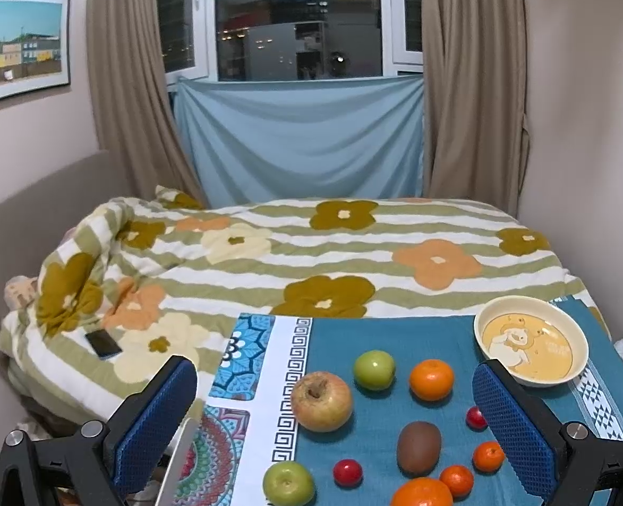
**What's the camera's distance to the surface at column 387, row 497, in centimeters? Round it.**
Roughly 26 cm.

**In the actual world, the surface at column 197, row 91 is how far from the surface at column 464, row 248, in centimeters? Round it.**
148 cm or so.

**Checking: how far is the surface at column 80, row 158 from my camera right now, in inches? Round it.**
That's 49 in.

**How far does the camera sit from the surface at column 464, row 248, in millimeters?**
Around 1050 mm.

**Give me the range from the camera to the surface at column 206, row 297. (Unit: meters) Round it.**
Roughly 0.94 m.

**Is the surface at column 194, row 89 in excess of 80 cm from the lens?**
Yes.

